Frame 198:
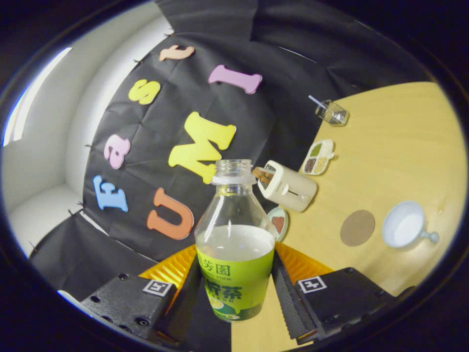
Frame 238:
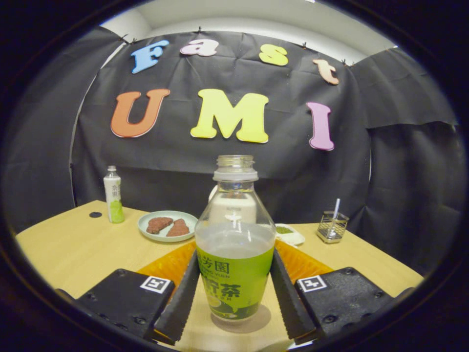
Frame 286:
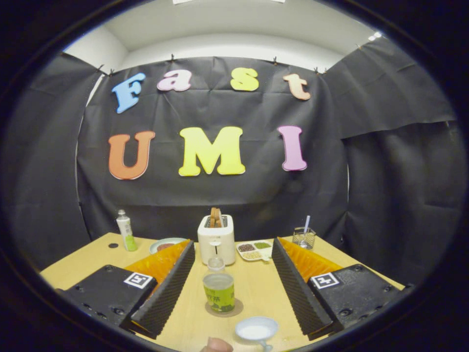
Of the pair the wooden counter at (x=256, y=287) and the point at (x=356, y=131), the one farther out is the point at (x=356, y=131).
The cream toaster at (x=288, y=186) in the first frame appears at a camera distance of 46 cm.
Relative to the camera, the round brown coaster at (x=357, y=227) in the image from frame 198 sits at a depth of 26 cm.
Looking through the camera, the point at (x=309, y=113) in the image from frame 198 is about 68 cm away.
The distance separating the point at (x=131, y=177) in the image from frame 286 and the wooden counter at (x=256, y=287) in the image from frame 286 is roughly 80 cm.
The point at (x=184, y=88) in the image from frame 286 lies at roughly 78 cm from the camera.
